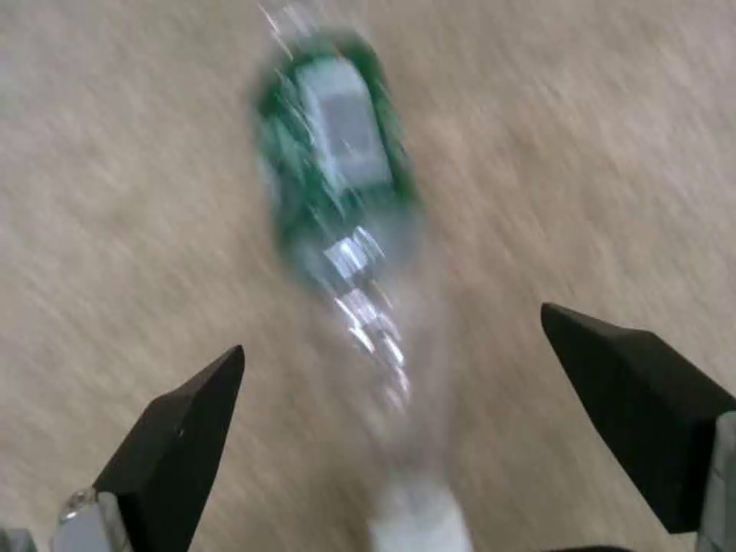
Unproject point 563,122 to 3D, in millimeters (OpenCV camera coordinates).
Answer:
(105, -59, 200)

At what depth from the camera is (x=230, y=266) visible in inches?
6.53

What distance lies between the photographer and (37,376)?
148mm

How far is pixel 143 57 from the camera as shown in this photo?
19.2cm

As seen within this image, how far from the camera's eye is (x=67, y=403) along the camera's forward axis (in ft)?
0.478

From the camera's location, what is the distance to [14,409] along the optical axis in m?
0.144

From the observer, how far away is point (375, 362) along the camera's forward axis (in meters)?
0.158

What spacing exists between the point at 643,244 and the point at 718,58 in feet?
0.384

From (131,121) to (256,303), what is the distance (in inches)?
3.77

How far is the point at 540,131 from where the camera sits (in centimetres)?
19.8

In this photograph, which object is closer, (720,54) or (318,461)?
(318,461)

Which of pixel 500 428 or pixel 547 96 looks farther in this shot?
pixel 547 96

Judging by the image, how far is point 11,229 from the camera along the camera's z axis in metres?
0.163

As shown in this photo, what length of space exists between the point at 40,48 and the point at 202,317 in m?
0.141

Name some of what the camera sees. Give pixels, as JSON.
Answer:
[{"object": "bottle", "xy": [338, 168]}]

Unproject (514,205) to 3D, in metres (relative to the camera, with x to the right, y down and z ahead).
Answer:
(0.072, -0.024, 0.185)

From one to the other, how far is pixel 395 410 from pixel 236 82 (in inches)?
5.70
